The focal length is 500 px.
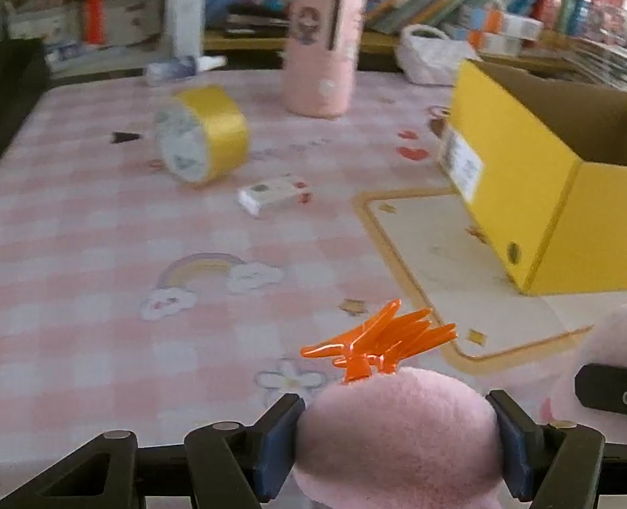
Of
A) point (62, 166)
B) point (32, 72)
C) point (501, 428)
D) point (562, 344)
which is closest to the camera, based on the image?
point (501, 428)

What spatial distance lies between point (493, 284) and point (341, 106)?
0.313 m

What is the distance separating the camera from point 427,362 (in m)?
0.296

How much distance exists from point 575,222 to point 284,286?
0.205 metres

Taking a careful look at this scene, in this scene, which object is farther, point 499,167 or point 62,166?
point 62,166

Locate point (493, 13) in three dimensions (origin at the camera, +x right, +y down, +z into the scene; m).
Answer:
(0.296, -0.428, 0.760)

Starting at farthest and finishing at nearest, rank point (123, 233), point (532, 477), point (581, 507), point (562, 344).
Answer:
point (123, 233), point (562, 344), point (532, 477), point (581, 507)

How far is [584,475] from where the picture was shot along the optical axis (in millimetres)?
70

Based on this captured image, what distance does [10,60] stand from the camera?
565 mm

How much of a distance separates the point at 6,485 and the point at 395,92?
644 millimetres

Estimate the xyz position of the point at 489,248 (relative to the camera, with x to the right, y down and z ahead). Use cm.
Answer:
(14.5, -0.6, 39.7)

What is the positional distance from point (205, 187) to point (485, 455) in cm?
37.4

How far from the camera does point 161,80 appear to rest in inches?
24.91

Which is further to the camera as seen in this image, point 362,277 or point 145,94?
point 145,94

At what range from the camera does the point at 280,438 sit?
0.108 metres

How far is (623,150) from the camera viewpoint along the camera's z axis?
0.505 metres

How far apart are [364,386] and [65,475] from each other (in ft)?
0.234

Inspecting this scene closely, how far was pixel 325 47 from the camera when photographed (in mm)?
522

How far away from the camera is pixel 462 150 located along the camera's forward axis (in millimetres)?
452

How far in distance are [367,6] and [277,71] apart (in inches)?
8.49

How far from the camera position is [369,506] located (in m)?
0.106

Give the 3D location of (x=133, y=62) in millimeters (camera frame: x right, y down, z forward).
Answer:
(-295, -303, 724)
